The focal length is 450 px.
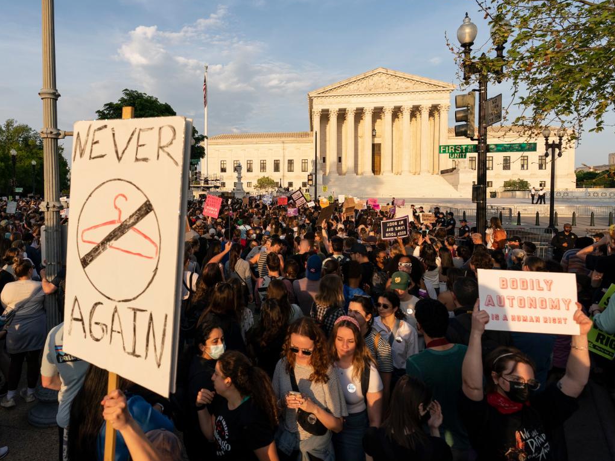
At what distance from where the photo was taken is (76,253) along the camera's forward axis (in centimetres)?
171

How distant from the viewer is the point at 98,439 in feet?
6.34

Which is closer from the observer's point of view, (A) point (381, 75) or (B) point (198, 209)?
(B) point (198, 209)

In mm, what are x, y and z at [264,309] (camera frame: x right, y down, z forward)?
(-360, 649, 3666)

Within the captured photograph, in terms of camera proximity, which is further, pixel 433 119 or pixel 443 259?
pixel 433 119

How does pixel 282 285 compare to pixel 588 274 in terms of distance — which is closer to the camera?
pixel 282 285

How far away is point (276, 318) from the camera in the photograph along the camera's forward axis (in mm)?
3625

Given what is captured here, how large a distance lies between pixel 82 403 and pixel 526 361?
2.20 m

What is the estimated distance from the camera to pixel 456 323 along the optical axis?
12.2 ft

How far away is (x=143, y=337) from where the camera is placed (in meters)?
1.53

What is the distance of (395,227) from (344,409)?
246 inches

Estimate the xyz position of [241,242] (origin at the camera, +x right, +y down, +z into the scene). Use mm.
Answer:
(-1421, 251, 9490)

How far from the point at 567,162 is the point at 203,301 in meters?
80.7

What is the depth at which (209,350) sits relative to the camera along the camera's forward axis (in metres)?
2.85

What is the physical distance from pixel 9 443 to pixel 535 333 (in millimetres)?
4592

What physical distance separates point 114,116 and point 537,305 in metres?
45.6

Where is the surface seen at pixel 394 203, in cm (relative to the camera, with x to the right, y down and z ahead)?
(396, -126, 2069)

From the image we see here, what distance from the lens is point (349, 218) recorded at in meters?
18.3

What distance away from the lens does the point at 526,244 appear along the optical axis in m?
7.32

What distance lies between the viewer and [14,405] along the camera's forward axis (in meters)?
4.45

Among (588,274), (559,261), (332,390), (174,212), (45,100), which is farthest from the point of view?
(559,261)

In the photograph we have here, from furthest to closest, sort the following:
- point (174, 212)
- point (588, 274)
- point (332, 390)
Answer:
1. point (588, 274)
2. point (332, 390)
3. point (174, 212)

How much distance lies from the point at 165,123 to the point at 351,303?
270cm
